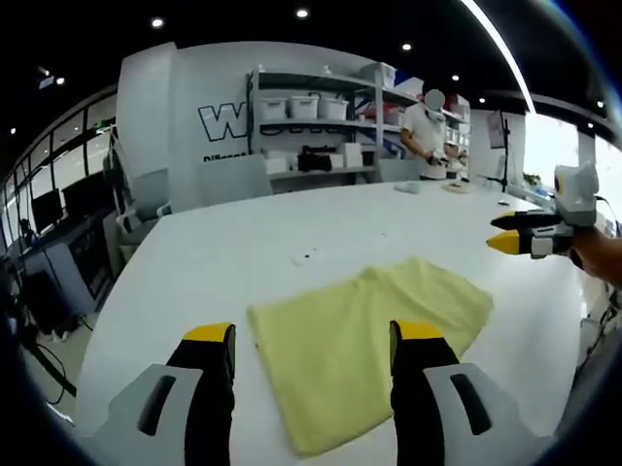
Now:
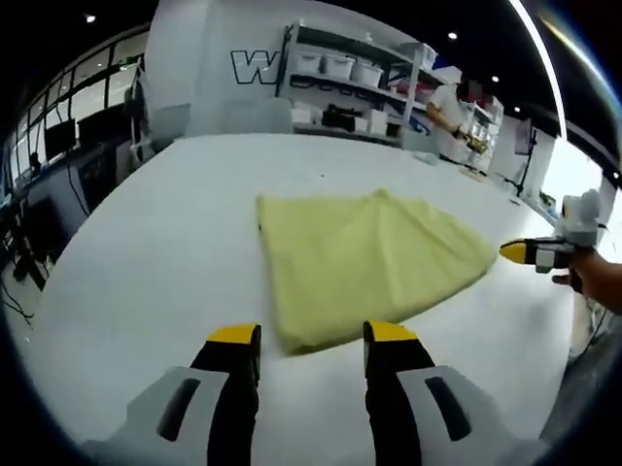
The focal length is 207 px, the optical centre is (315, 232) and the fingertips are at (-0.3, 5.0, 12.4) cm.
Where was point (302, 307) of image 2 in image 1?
[308, 427]
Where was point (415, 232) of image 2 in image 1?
[409, 313]
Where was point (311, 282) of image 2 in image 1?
[313, 403]
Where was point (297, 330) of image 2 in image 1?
[308, 448]
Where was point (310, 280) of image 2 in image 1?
[312, 401]
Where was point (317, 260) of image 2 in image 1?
[316, 378]
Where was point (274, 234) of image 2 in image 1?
[272, 355]
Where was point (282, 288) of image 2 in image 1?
[289, 414]
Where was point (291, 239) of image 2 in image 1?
[289, 355]
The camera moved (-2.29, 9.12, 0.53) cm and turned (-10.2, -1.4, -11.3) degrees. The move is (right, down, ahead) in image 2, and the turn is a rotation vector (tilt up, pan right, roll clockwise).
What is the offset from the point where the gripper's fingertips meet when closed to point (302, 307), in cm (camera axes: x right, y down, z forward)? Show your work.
In image 1: (308, 427)
Lens distortion: too large to triangulate
Estimated depth ≈ 14.9 cm
Right of the camera ≈ -1.0 cm
Down from the camera ≈ 5.6 cm
From the fingertips = (right, down, depth) − fingertips = (-1.0, 5.6, 14.9) − (-0.3, 5.0, 12.4) = (-0.7, 0.6, 2.5) cm
Between the fingers? no
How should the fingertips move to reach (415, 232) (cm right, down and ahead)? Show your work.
In image 1: (409, 313)
Lens distortion: too large to triangulate
Estimated depth ≈ 26.8 cm
Right of the camera ≈ 14.1 cm
Down from the camera ≈ 0.0 cm
From the fingertips = (right, down, depth) − fingertips = (14.1, 0.0, 26.8) − (-0.3, 5.0, 12.4) = (14.4, -5.0, 14.4) cm
Between the fingers? no
